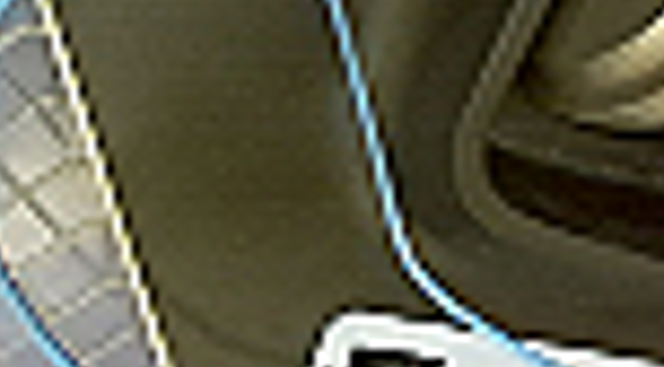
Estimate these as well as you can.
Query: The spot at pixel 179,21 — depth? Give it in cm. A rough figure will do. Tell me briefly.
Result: 24 centimetres.
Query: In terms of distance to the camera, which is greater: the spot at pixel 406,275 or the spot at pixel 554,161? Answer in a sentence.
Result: The more distant is the spot at pixel 554,161.
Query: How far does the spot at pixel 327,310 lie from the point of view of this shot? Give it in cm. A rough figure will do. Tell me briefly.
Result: 29 centimetres, roughly.
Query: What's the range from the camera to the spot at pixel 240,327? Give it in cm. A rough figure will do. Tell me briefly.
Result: Depth: 28 centimetres.
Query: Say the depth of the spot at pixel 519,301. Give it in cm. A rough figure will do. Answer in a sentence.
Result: I'd estimate 31 centimetres.
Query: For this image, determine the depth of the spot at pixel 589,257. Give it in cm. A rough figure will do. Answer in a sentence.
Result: That's 29 centimetres.
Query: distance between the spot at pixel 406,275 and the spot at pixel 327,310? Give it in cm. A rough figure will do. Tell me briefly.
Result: Approximately 3 centimetres.
